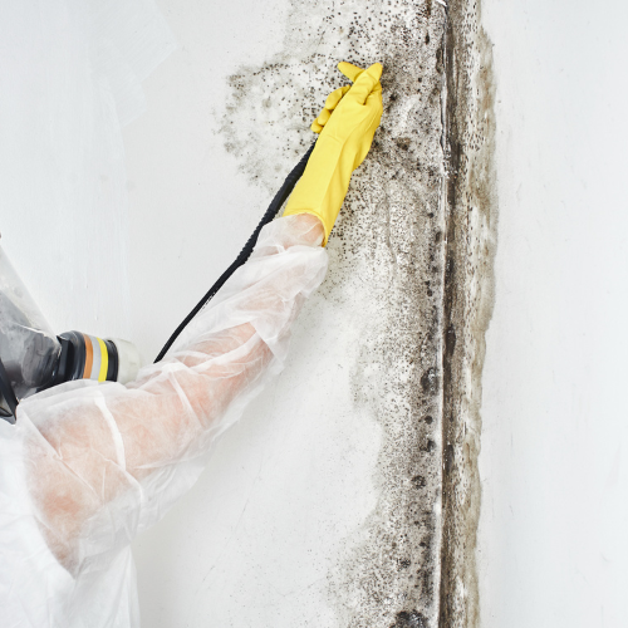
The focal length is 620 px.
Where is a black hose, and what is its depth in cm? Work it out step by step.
Pixel: (248, 246)
Endpoints: (160, 359), (313, 146)
Size in the image = √((313 − 160)² + (359 − 146)²) = 262 px
True size ≈ 33.8 cm
Depth = focal length × true size ÷ size in the image = 620 × 33.8 ÷ 262 = 80.0 cm
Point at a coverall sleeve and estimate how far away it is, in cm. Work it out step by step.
Pixel: (166, 406)
Endpoints: (43, 531), (322, 230)
Size in the image = √((322 − 43)² + (531 − 230)²) = 410 px
True size ≈ 40.7 cm
Depth = focal length × true size ÷ size in the image = 620 × 40.7 ÷ 410 = 61.5 cm
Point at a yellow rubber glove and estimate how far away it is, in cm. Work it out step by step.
Pixel: (339, 145)
Endpoints: (323, 243), (374, 63)
Size in the image = √((374 − 323)² + (243 − 63)²) = 187 px
True size ≈ 23.7 cm
Depth = focal length × true size ÷ size in the image = 620 × 23.7 ÷ 187 = 78.6 cm
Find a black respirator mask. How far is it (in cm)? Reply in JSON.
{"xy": [28, 339], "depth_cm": 60.1}
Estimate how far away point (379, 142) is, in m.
0.854
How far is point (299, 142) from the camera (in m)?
0.880
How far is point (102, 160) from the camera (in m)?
0.910
